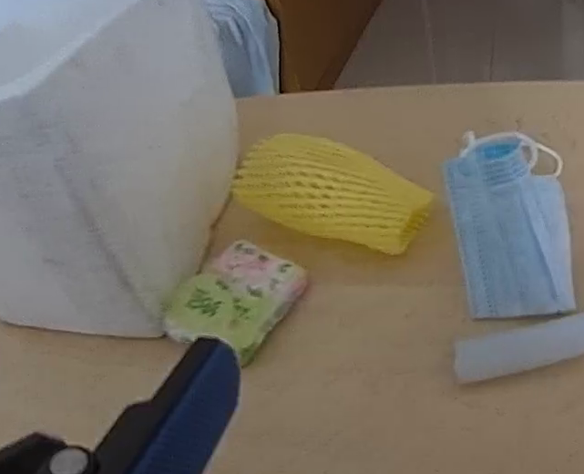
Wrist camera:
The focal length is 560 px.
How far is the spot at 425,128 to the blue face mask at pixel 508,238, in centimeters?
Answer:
Close to 18.4 centimeters.
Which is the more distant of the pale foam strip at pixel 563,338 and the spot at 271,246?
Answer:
That's the spot at 271,246.
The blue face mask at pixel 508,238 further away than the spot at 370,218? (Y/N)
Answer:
N
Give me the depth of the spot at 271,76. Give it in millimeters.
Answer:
About 1617 millimeters.
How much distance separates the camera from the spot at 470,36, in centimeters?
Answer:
Approximately 217.5 centimeters.
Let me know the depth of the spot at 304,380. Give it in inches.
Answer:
10.5 inches from the camera.
